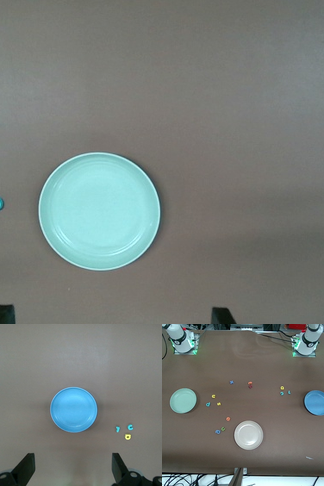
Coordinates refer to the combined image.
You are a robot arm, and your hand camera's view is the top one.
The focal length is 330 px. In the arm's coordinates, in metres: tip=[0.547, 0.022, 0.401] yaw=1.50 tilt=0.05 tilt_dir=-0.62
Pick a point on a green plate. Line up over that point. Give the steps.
Green plate: at (98, 211)
Going straight down, the gripper lands at: (135, 192)
Offset right in the picture ≈ -0.063 m
Offset up in the picture ≈ -0.034 m
Picture right, in the arm's axes = (cos(yaw), sin(yaw)) = (cos(1.50), sin(1.50)) = (0.071, 0.997)
Picture up, in the arm's axes = (-sin(yaw), cos(yaw)) = (-0.997, 0.071)
Move = offset right × picture right + offset up × picture up = -0.063 × (0.071, 0.997) + (-0.034) × (-0.997, 0.071) = (0.029, -0.065) m
Target = tip + move = (0.547, 0.022) + (0.029, -0.065) = (0.576, -0.043) m
Length of the move = √(0.029² + (-0.065)²) = 0.071 m
Lined up to begin with (within 0.02 m)? 0.071 ≥ 0.02, so no
